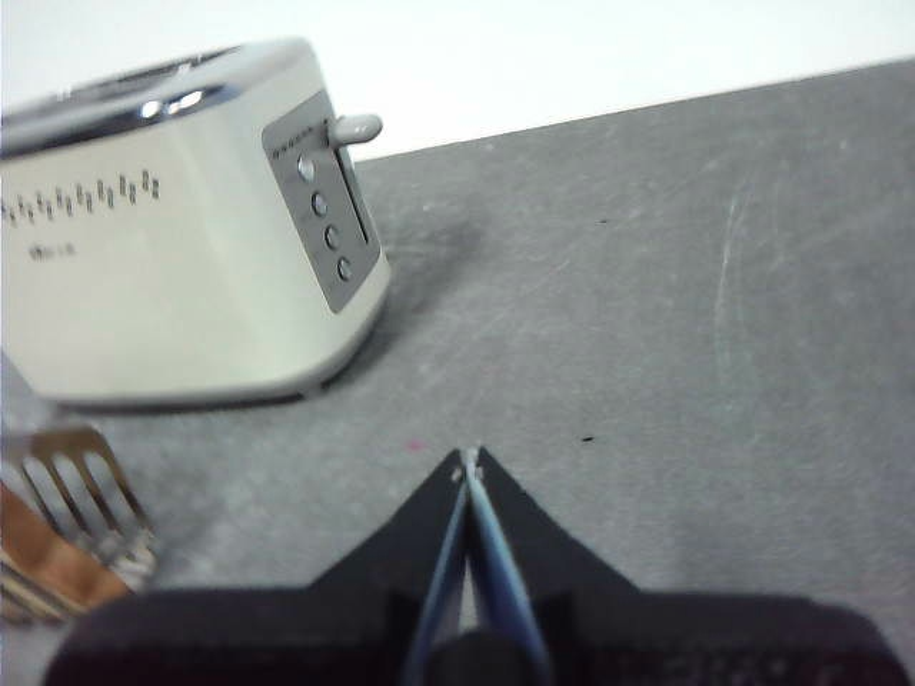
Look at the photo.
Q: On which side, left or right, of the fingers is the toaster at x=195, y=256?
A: left
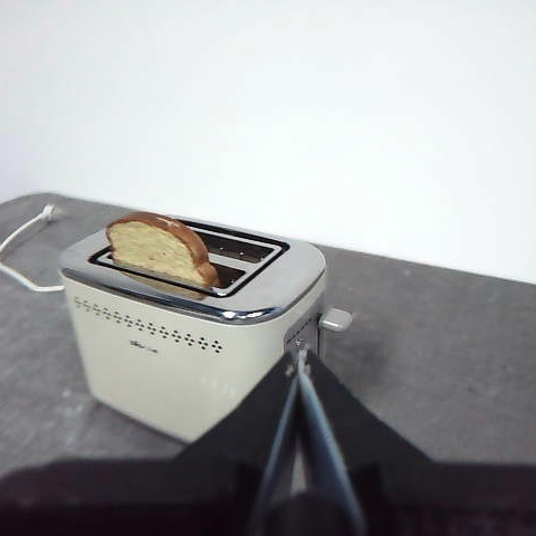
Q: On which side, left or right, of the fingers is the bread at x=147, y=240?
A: left
